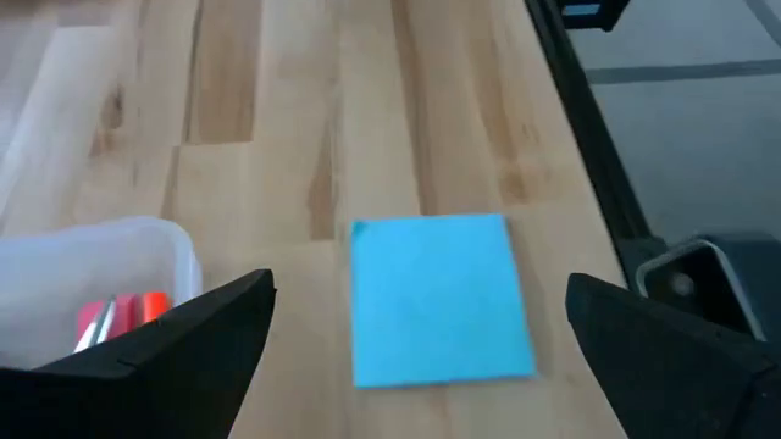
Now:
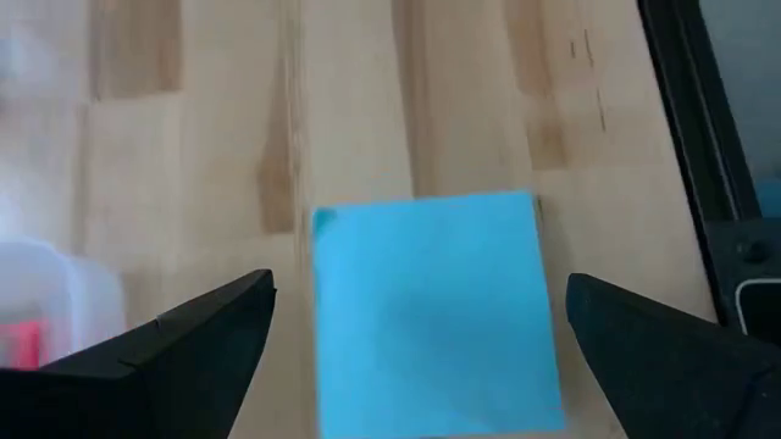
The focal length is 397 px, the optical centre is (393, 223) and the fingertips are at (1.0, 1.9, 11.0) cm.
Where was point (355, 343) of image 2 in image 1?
[381, 316]
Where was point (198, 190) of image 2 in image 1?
[262, 208]
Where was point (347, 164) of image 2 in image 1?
[374, 194]
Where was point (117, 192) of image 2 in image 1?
[200, 207]
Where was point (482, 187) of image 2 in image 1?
[470, 213]
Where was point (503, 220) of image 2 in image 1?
[485, 235]
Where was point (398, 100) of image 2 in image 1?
[410, 154]
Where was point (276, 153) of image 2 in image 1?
[320, 186]
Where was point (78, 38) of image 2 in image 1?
[177, 102]
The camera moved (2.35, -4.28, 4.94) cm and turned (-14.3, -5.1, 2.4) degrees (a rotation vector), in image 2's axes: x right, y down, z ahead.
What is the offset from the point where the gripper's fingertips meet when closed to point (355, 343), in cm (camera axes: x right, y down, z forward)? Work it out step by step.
Same point in image 1: (381, 316)
Lens distortion: small
Without the rotation = (381, 316) rotated by (14.3, 5.1, -2.4) degrees = (418, 215)
Disparity in y = 215 − 343 = -128 px
Pixels from centre = 215 − 223 = -8 px
Depth = (focal length × move down − pixels from centre × move ahead) ÷ disparity = (397 × (-4.28) − (-8) × 4.94) ÷ (-128) = (-1699.16 − (-39.52)) ÷ (-128) = -1659.64 ÷ (-128) = 13.0 cm
Right of the camera = (x − centre x) × depth ÷ focal length = (355 − 393) × 13.0 ÷ 397 = -1.2 cm
Down from the camera = (y − centre y) × depth ÷ focal length = (343 − 223) × 13.0 ÷ 397 = 3.9 cm
Offset = (right, down, depth) − fingertips = (-1.2, 3.9, 13.0) − (1.0, 1.9, 11.0) = (-2.2, 2.0, 2.0) cm
If I closed now, would that point be between the fingertips? no
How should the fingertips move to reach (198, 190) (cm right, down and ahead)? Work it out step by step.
Same point in image 1: (262, 208)
Lens distortion: small
Without the rotation = (262, 208) rotated by (14.3, 5.1, -2.4) degrees = (293, 112)
Disparity in x = 293 − 198 = 95 px
Pixels from centre = 293 − 393 = -100 px
Depth = (focal length × move right − pixels from centre × move ahead) ÷ disparity = (397 × 2.35 − (-100) × 4.94) ÷ 95 = (932.95 − (-494)) ÷ 95 = 1426.95 ÷ 95 = 15.0 cm
Right of the camera = (x − centre x) × depth ÷ focal length = (198 − 393) × 15.0 ÷ 397 = -7.4 cm
Down from the camera = (y − centre y) × depth ÷ focal length = (190 − 223) × 15.0 ÷ 397 = -1.2 cm
Offset = (right, down, depth) − fingertips = (-7.4, -1.2, 15.0) − (1.0, 1.9, 11.0) = (-8.4, -3.1, 4.0) cm
If I closed now, would that point be between the fingertips? no
